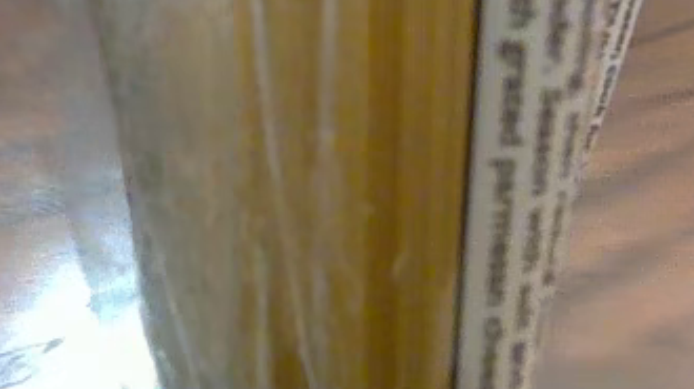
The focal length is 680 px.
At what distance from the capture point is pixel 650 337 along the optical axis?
0.16 m

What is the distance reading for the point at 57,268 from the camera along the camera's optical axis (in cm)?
15.1

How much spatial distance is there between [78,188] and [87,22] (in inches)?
1.38

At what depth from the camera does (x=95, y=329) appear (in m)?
0.16

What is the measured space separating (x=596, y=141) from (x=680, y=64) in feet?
0.08

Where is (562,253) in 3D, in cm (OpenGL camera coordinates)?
(5.0, -1.3, -15.5)

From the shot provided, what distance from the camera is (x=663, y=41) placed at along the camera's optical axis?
5.53 inches

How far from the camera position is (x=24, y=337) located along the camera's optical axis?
6.16 inches

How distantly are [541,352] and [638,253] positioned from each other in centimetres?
3.3

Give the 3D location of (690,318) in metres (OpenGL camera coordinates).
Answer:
(0.083, -0.030, -0.163)

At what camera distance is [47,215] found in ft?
0.48

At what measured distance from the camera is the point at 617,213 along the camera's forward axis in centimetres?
15.3

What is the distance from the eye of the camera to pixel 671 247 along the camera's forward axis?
0.16 m

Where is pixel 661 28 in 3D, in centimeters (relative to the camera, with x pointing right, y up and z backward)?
(6.5, 3.5, -14.0)

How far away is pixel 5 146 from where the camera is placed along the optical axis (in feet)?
0.47
